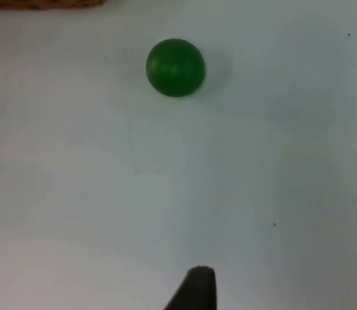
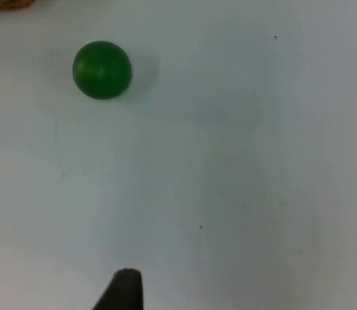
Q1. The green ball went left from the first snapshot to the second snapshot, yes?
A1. yes

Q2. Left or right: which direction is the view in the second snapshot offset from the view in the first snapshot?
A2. right

